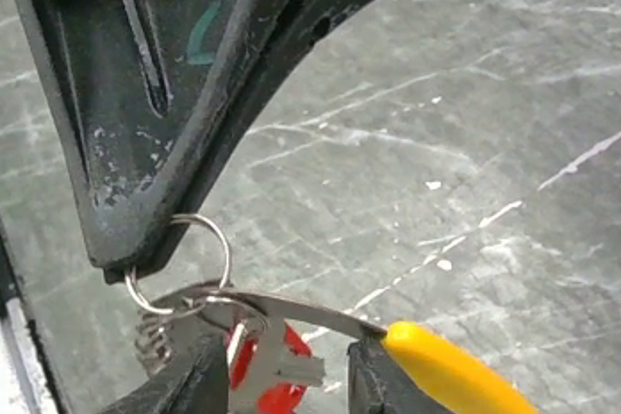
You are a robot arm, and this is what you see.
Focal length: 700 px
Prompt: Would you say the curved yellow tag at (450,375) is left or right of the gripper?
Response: Right

